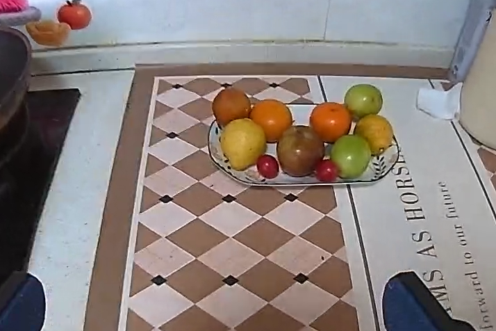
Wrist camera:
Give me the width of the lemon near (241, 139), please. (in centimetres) 6.0 cm.
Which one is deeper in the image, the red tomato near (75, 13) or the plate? The red tomato.
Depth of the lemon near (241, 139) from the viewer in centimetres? 55.2 cm.
